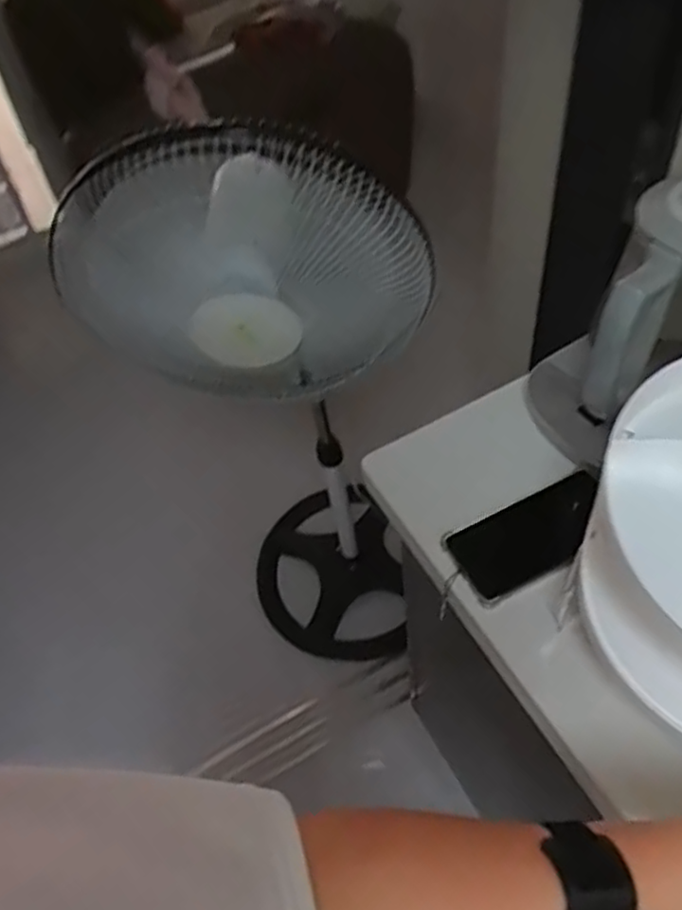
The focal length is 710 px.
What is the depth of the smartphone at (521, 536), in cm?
65.0
